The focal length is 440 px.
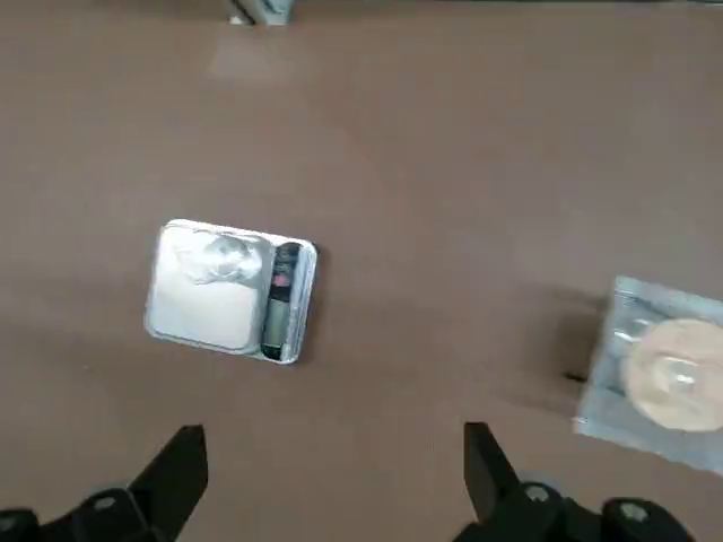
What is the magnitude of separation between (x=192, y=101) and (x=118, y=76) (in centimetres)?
12.9

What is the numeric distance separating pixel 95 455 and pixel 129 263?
26.8 cm

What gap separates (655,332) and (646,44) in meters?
0.32

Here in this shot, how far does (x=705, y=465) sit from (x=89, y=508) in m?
0.40

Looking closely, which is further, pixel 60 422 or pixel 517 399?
pixel 60 422

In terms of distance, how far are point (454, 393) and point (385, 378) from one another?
0.08 metres

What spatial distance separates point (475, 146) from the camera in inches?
19.36

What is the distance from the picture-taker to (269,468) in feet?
1.76

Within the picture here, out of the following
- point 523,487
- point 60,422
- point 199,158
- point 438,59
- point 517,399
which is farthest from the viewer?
point 60,422

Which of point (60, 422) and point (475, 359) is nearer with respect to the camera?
point (475, 359)

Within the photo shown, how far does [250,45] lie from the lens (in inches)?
22.10

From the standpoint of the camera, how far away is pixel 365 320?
1.686 ft

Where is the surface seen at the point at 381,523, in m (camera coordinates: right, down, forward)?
(0.021, 0.289, 0.500)

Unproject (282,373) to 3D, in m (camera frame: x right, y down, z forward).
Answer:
(-0.098, 0.123, 0.536)

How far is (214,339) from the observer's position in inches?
20.39

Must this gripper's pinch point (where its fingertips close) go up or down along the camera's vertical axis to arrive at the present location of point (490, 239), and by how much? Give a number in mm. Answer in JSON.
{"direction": "up", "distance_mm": 91}

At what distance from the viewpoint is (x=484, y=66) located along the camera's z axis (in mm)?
492

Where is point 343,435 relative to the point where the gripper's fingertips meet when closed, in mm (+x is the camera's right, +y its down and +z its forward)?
(-14, 137, 359)

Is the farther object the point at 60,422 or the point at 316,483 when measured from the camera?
the point at 60,422

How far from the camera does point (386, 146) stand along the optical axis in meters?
0.52

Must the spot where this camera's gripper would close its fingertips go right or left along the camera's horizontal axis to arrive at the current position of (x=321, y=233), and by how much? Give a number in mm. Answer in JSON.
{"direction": "left", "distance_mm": 42}

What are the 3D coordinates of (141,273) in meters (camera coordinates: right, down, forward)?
(-0.298, 0.001, 0.587)

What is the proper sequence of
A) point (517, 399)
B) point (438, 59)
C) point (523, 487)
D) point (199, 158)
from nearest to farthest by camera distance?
point (523, 487) < point (517, 399) < point (438, 59) < point (199, 158)

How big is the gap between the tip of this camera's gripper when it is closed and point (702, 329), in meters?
0.31

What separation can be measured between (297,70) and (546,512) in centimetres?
55.9

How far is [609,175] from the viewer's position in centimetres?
45.8

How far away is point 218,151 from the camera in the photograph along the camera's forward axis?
22.31 inches
